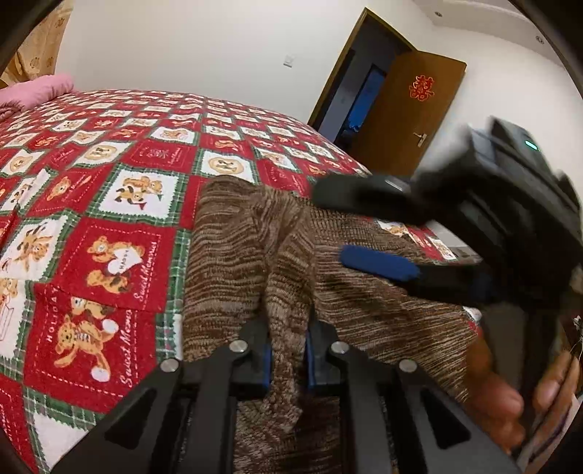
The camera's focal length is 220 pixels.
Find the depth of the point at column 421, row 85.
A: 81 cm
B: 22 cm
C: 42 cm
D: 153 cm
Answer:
D: 153 cm
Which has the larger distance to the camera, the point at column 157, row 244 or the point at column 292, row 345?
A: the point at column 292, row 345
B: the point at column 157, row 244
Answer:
B: the point at column 157, row 244
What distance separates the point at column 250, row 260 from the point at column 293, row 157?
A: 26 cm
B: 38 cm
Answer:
B: 38 cm
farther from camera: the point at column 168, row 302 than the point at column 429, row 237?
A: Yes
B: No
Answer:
B: No
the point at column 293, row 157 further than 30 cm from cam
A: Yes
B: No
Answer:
A: Yes
